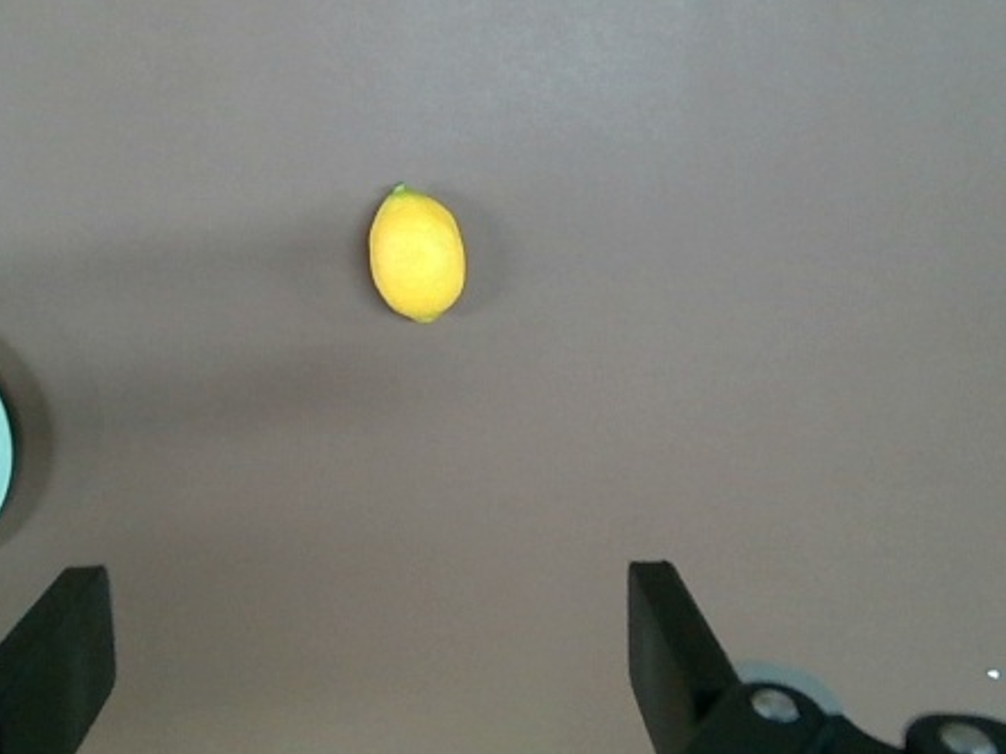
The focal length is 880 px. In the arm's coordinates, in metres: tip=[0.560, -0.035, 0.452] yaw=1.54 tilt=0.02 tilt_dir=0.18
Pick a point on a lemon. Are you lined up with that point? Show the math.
Lemon: pixel (416, 250)
Going straight down, the gripper lands at: (404, 264)
Gap right in the picture ≈ 0.008 m
Gap up in the picture ≈ 0.008 m
Picture right, in the arm's axes = (cos(yaw), sin(yaw)) = (cos(1.54), sin(1.54)) = (0.031, 1.000)
Picture up, in the arm's axes = (-sin(yaw), cos(yaw)) = (-1.000, 0.031)
Move = gap right · picture right + gap up · picture up = 0.008 · (0.031, 1.000) + 0.008 · (-1.000, 0.031) = (-0.008, 0.008) m
New position = tip + move = (0.560, -0.035) + (-0.008, 0.008) = (0.552, -0.027) m
Length of the move = √((-0.008)² + 0.008²) = 0.011 m
Lined up (within 0.02 m)? 0.011 < 0.02, so yes
